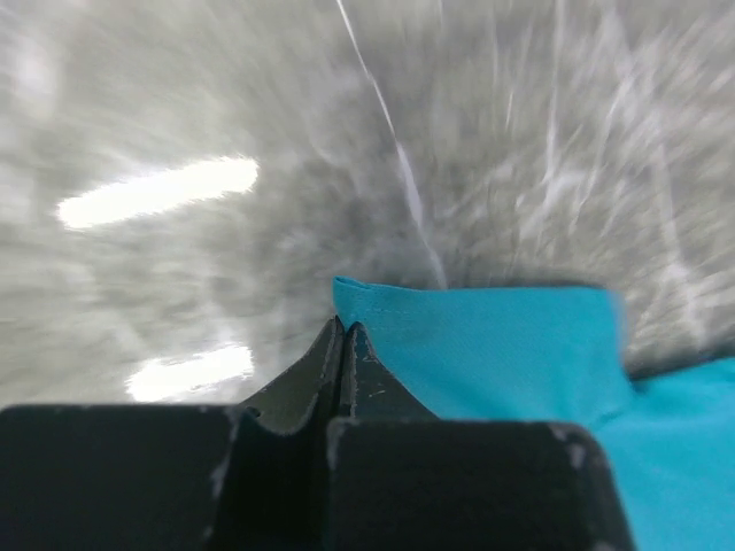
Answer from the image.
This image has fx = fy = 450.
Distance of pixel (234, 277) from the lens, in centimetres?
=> 17.7 centimeters
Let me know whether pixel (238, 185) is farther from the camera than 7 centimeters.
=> yes
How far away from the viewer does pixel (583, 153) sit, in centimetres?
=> 18.7 centimeters
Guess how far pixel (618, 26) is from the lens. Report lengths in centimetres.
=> 17.5 centimeters
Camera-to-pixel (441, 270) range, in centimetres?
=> 19.0 centimeters
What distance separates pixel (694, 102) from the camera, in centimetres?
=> 18.9 centimeters
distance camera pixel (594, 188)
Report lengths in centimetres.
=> 19.2 centimeters
